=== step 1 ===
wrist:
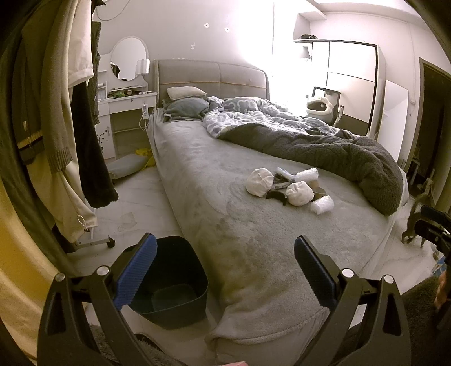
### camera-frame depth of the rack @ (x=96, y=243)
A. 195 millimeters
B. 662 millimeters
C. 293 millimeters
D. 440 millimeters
B

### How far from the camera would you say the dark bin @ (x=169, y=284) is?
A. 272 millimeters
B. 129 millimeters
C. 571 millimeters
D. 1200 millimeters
C

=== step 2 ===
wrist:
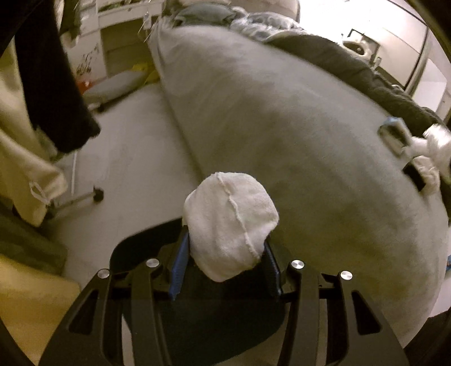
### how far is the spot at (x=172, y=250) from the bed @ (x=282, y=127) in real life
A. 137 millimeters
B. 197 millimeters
B

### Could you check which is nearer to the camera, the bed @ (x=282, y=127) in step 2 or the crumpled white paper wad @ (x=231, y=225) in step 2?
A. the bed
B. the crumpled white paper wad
B

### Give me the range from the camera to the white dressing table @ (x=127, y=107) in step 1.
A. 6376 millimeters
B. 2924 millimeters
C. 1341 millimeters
C

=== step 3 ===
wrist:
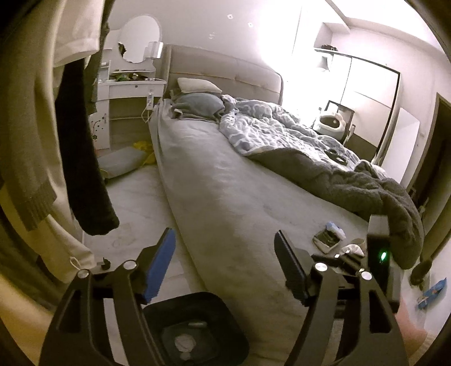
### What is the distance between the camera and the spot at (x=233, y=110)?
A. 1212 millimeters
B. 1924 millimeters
A

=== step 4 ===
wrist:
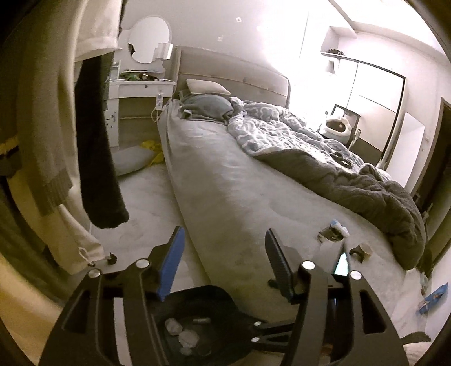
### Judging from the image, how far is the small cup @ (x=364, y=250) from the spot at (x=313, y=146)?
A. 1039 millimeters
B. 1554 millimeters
A

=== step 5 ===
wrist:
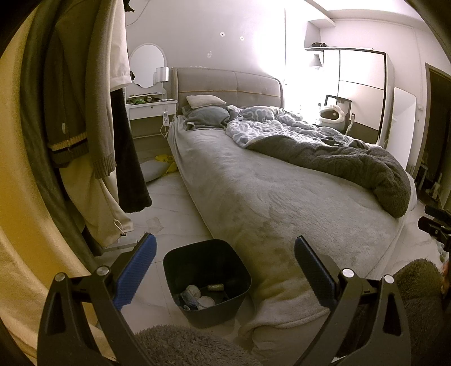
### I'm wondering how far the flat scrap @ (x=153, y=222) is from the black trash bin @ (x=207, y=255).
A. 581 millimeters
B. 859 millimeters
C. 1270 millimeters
A

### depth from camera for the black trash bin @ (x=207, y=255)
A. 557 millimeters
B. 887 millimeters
A

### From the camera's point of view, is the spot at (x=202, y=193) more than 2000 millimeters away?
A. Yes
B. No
B

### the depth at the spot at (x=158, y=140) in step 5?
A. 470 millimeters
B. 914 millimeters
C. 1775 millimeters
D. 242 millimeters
C

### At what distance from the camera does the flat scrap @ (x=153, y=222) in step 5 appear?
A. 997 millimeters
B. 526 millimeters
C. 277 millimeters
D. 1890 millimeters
A

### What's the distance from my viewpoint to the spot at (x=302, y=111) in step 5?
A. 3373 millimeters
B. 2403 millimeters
B

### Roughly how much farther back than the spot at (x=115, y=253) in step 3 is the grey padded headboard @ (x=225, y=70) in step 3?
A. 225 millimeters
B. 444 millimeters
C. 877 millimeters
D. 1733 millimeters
C

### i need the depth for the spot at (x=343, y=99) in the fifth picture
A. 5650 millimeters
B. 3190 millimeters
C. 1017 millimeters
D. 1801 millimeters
D

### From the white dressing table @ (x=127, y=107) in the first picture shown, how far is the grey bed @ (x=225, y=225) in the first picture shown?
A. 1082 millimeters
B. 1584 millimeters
B

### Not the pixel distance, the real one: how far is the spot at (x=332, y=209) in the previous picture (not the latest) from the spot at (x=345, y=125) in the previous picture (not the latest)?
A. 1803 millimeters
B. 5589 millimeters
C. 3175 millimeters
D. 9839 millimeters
A

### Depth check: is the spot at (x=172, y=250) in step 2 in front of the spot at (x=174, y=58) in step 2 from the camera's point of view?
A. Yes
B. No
A

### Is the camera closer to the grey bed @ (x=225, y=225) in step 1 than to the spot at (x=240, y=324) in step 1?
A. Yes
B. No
B

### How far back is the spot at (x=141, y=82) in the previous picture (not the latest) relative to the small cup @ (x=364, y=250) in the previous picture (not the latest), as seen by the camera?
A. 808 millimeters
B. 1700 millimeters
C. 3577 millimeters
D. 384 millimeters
A

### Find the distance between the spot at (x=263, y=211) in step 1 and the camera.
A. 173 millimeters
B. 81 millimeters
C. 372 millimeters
C

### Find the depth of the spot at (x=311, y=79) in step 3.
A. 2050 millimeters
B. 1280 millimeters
A

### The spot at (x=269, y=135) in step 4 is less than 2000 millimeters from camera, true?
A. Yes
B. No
A

